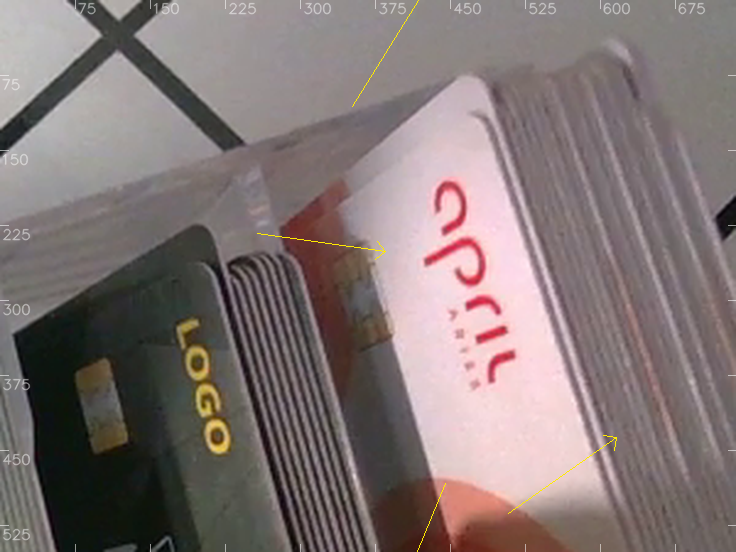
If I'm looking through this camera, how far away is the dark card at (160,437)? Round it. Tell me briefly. 10 cm, roughly.
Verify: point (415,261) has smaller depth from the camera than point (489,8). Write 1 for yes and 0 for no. 1
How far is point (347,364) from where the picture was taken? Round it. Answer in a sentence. Point (347,364) sits about 11 cm away.
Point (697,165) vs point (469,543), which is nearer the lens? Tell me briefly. Point (469,543), I think.
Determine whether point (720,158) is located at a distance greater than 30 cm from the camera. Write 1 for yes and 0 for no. 0
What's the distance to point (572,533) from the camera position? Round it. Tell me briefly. Estimated at 9 cm.
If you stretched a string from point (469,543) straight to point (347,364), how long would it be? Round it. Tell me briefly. About 2 cm apart.
